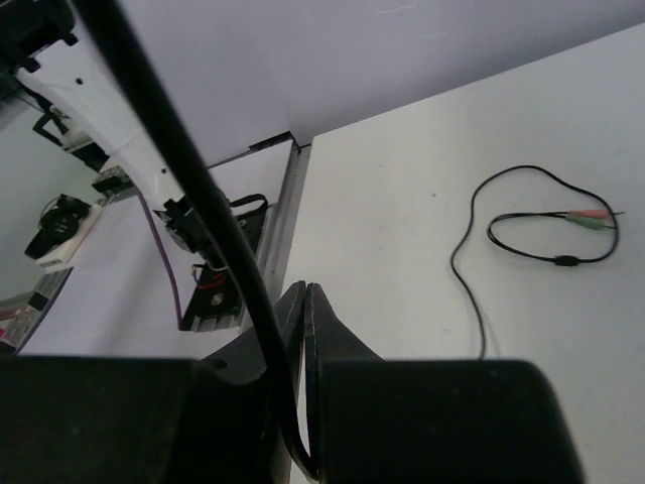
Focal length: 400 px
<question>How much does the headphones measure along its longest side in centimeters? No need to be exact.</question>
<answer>16</answer>
